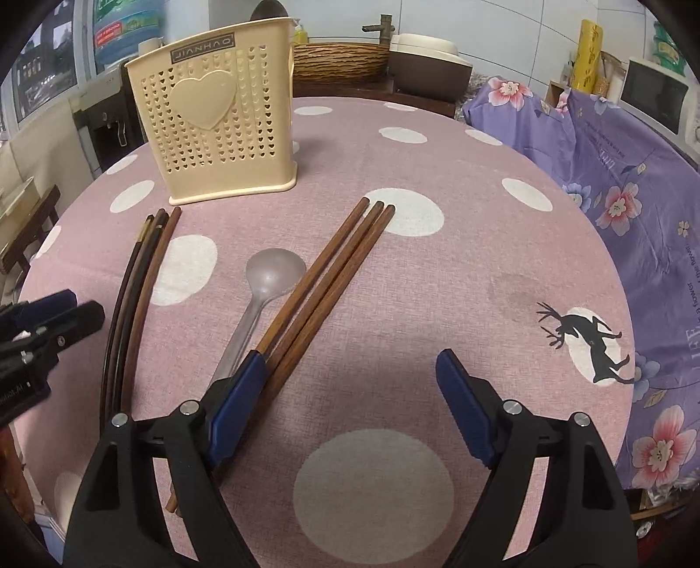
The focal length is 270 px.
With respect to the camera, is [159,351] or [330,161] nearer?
[159,351]

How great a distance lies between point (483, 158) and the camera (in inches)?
12.40

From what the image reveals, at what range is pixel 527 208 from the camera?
0.24 metres

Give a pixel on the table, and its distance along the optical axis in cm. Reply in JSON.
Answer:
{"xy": [438, 283], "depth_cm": 16.7}

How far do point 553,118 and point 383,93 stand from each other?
51.4 centimetres

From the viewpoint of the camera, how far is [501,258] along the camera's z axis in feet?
0.61

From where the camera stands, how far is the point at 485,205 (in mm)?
234

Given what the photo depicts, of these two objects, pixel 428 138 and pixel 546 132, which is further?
pixel 546 132

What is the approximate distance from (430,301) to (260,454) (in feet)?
0.41

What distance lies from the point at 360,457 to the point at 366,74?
901 mm

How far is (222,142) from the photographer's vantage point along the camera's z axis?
0.602 feet

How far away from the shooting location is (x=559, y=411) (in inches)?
4.24

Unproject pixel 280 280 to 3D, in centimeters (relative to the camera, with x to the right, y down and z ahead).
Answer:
(-4.3, -0.1, 16.1)

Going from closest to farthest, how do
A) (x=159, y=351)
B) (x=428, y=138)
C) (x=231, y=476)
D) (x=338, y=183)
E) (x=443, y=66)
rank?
(x=231, y=476) < (x=159, y=351) < (x=338, y=183) < (x=428, y=138) < (x=443, y=66)

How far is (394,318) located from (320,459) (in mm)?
86

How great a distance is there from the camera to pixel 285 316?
0.467ft

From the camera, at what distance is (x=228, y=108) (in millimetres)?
160

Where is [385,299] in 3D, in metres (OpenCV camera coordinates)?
(0.021, 0.011, 0.158)
